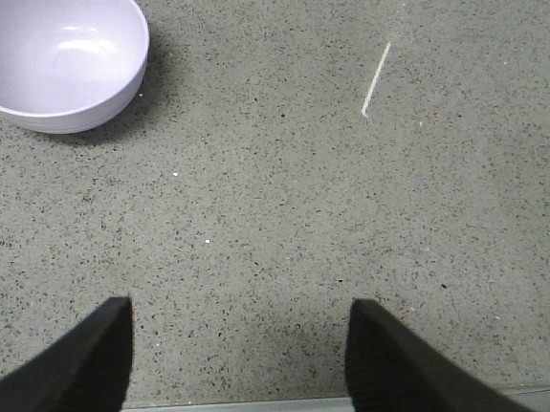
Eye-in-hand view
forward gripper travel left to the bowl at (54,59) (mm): 305
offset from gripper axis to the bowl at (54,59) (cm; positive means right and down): [-14.9, -4.9]
